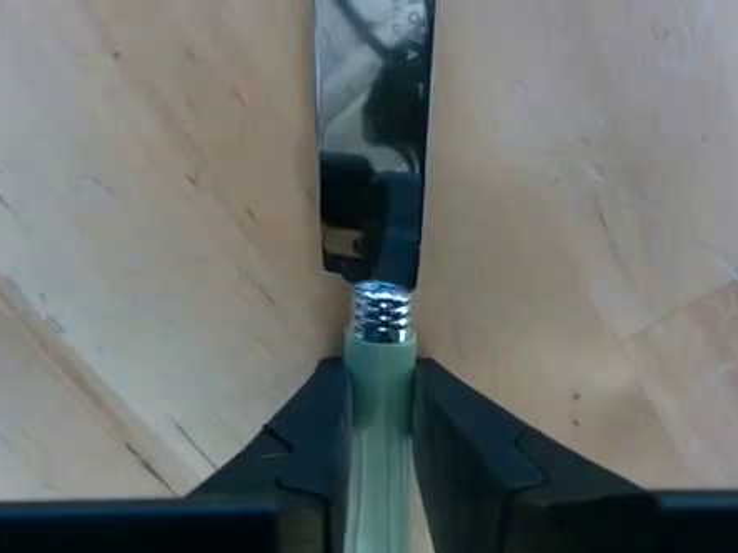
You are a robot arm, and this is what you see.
If the photo were a map with north at the top, would the pale green handle be north of the metal blade? No
Suppose the image is a map with north at the top. Is the pale green handle north of the metal blade? No
